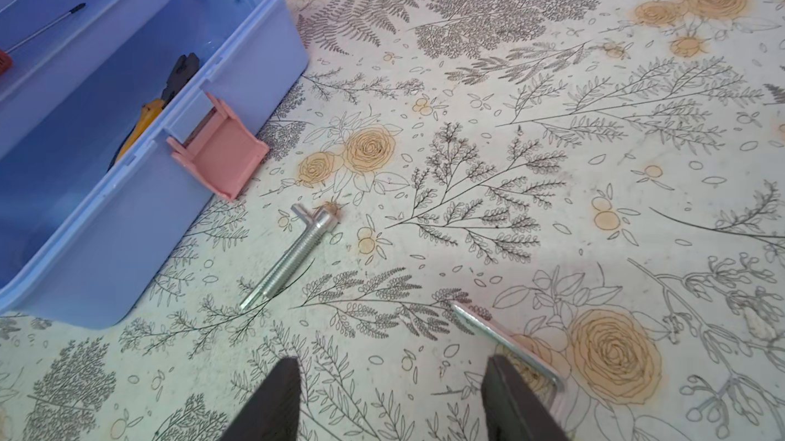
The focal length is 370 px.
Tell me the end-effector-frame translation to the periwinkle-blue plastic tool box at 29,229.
left 28.5 centimeters, down 8.6 centimeters and forward 18.3 centimeters
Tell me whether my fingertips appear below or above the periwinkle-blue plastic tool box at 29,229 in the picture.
below
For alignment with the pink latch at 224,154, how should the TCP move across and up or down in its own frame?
left 11.6 centimeters and down 2.3 centimeters
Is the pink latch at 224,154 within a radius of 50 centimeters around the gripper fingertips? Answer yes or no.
yes
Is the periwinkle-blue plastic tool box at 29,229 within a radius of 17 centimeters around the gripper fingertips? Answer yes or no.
no
